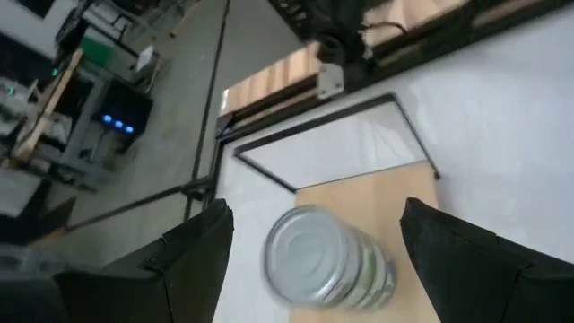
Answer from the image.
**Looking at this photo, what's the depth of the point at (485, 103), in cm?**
37.0 cm

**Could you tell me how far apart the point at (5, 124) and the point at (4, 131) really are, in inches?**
3.2 in

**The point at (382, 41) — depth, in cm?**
47.8 cm

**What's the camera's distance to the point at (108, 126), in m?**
3.464 m

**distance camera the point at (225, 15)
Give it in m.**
3.502 m

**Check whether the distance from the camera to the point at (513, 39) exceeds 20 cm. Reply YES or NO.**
YES

